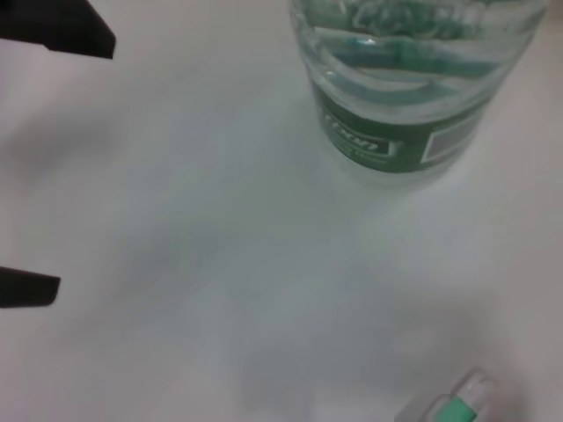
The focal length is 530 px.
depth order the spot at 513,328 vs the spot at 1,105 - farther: spot at 1,105
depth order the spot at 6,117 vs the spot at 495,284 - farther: spot at 6,117
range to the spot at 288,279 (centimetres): 22
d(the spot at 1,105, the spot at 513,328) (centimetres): 24
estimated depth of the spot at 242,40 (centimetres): 24
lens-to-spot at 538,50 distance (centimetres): 22
